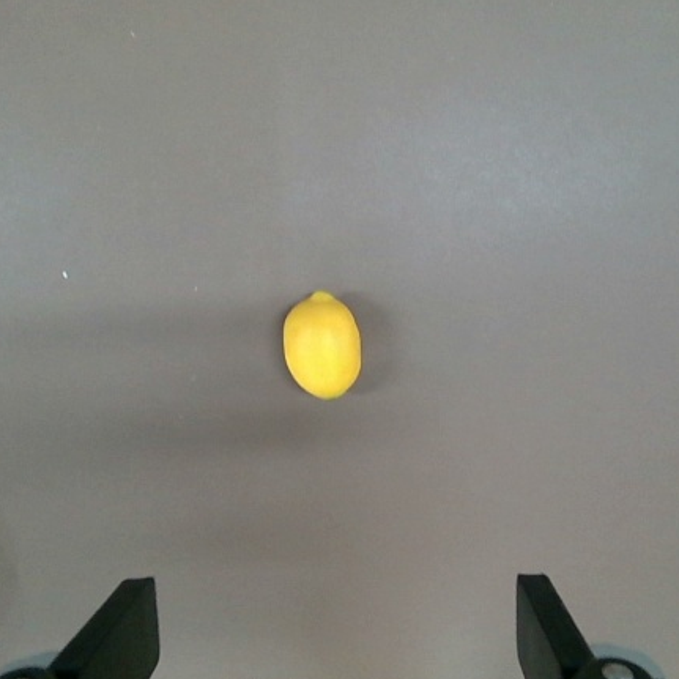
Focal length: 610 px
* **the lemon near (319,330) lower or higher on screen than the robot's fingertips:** Higher.
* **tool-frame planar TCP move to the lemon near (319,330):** 0.03 m left / 0.05 m up.
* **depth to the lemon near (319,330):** 0.49 m.
